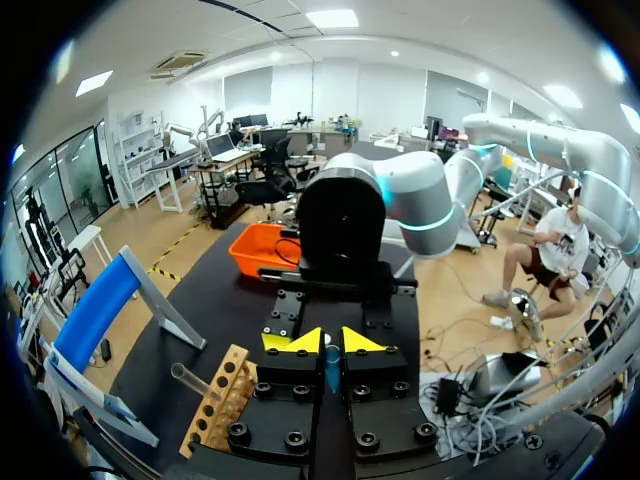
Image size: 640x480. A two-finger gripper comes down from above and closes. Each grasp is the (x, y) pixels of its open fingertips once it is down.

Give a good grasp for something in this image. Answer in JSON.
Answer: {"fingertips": [[182, 391], [196, 366]]}

